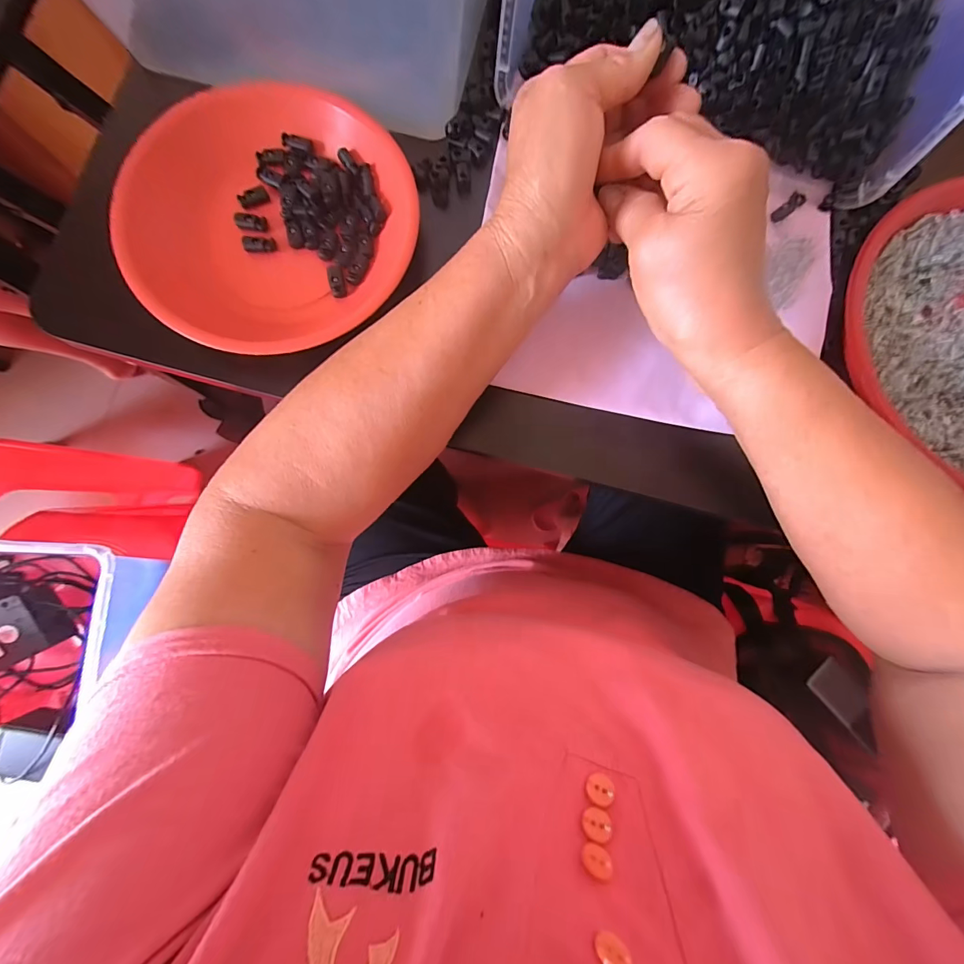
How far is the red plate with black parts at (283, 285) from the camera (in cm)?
28.3
